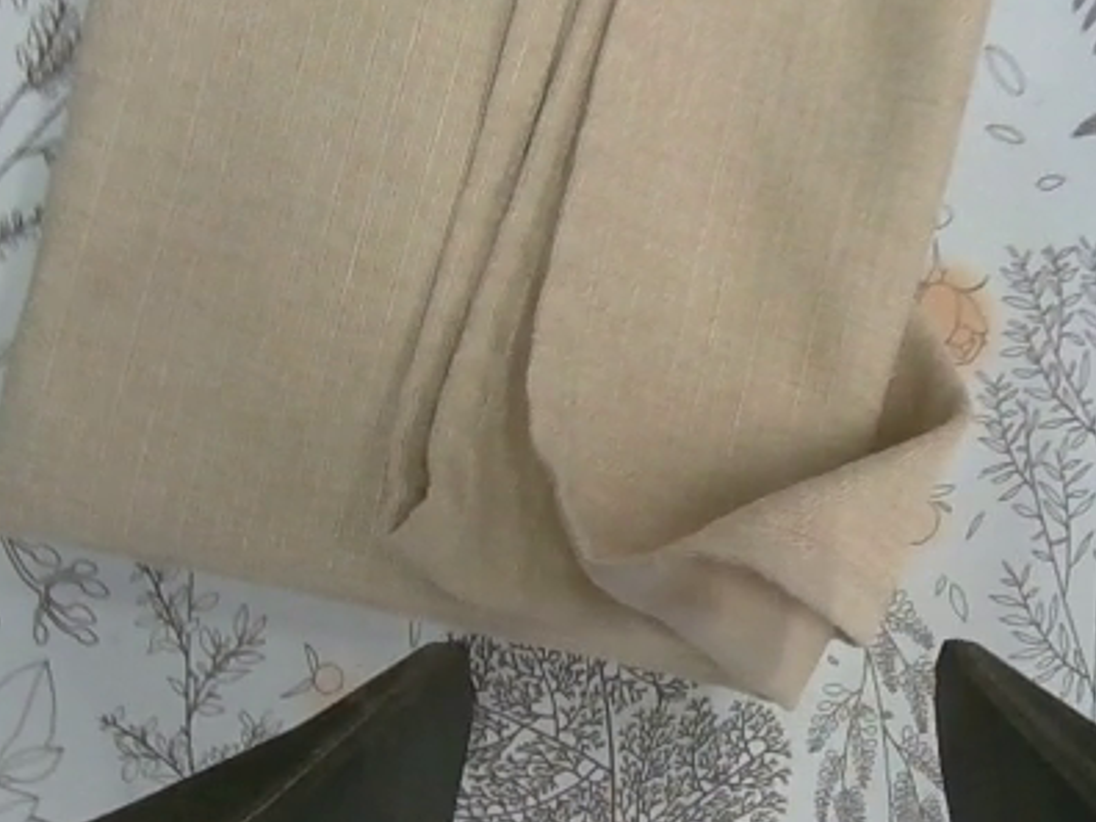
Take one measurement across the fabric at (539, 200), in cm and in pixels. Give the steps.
Real span ≈ 15.7 cm
Endpoints: (75, 101), (914, 281)
Span in pixels = √((914 - 75)² + (281 - 101)²) = 858 px
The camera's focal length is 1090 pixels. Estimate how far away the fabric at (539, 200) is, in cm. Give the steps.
Depth = focal length · real span / span in pixels = 1090 · 15.7 / 858 = 19.9 cm
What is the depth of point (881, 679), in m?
0.249
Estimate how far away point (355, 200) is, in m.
0.206
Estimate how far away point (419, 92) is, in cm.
20.7
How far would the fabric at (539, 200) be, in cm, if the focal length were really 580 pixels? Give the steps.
Depth = focal length · real span / span in pixels = 580 · 15.7 / 858 = 10.6 cm
